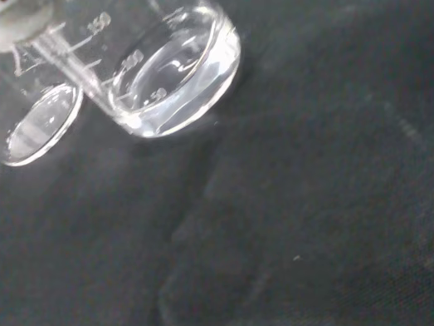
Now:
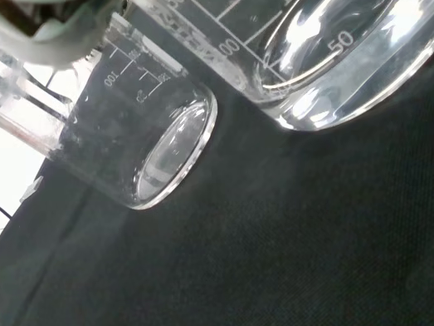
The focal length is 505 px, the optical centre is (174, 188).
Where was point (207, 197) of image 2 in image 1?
[69, 167]
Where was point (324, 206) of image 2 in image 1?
[141, 189]
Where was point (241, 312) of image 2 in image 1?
[84, 248]
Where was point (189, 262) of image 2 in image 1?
[51, 213]
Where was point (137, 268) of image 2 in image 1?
[9, 212]
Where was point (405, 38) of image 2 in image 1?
[196, 97]
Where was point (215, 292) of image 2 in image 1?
[68, 235]
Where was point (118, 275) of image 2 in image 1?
out of view
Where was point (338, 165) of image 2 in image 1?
[152, 164]
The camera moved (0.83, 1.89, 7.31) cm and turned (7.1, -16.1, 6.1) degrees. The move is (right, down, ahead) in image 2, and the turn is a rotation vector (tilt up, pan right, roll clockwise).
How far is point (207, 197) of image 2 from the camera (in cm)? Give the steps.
Match in image 1: (69, 167)
Lens distortion: small
Corrected for the turn = (69, 167) rotated by (-7.1, 16.1, -6.1) degrees = (214, 233)
Disparity in y = 233 - 197 = 36 px
Pixels from centre = 233 - 188 = 45 px
Depth = (focal length × move down - pixels from centre × move ahead) / disparity = (505 × 1.89 - 45 × 7.31) / 36 = (954.45 - 328.95) / 36 = 625.5 / 36 = 17.4 cm
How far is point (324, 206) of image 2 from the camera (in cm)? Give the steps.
Match in image 1: (141, 189)
Lens distortion: small
Corrected for the turn = (141, 189) rotated by (-7.1, 16.1, -6.1) degrees = (289, 249)
Disparity in y = 249 - 206 = 43 px
Pixels from centre = 249 - 188 = 61 px
Depth = (focal length × move down - pixels from centre × move ahead) / disparity = (505 × 1.89 - 61 × 7.31) / 43 = (954.45 - 445.91) / 43 = 508.54 / 43 = 11.8 cm
